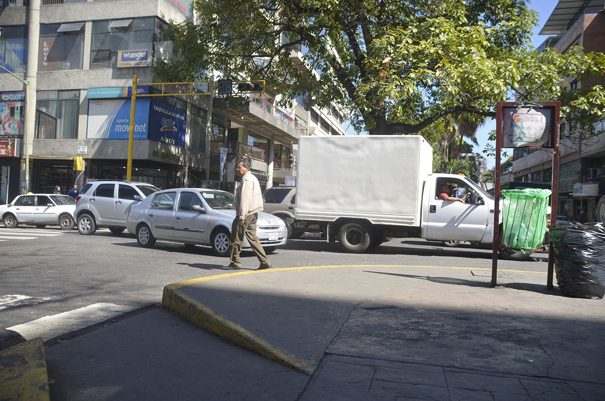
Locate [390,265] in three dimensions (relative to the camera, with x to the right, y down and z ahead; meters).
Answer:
(1.80, 1.32, 9.38)

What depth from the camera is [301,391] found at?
3000mm

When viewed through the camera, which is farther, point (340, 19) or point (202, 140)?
point (202, 140)

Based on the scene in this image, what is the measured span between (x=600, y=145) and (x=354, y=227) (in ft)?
67.8

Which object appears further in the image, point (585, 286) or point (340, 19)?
point (340, 19)

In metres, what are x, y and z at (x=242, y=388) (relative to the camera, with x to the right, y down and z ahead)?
(-0.40, 1.24, 3.04)

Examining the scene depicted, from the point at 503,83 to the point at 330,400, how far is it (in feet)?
41.9

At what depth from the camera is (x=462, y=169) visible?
1459 inches

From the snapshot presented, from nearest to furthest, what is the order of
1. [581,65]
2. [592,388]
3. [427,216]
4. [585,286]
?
[592,388], [585,286], [427,216], [581,65]

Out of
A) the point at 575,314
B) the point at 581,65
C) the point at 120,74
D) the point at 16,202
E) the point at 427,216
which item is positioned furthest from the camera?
the point at 120,74

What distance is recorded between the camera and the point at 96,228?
14.7 m

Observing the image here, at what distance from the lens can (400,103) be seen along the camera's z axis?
1327 cm

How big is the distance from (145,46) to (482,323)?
881 inches

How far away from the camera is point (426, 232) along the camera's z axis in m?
10.9

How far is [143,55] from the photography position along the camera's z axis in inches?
891

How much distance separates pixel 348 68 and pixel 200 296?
15.2 m

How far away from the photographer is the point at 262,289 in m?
5.84

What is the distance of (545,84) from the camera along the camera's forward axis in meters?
13.8

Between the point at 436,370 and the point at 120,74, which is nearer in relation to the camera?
the point at 436,370

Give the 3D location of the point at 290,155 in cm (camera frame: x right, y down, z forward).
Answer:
(-111, -406, 4116)

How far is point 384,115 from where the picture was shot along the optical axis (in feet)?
51.5

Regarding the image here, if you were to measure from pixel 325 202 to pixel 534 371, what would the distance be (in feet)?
27.6

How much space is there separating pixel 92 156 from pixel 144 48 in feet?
19.7
